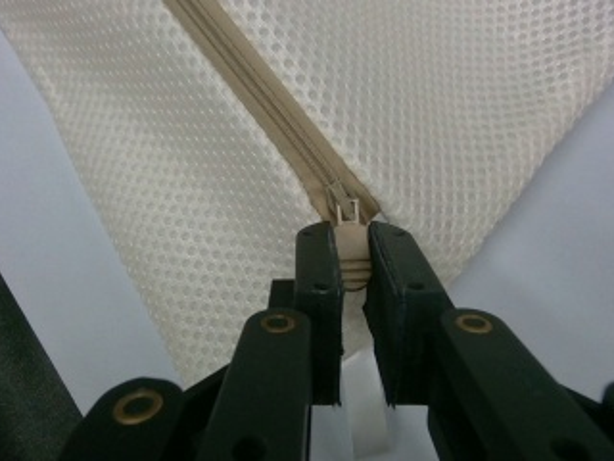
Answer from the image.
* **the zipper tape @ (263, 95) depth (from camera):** 11 cm.
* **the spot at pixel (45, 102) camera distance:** 16 cm.
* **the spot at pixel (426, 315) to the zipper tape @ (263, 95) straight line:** 7 cm.
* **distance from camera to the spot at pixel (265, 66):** 11 cm.
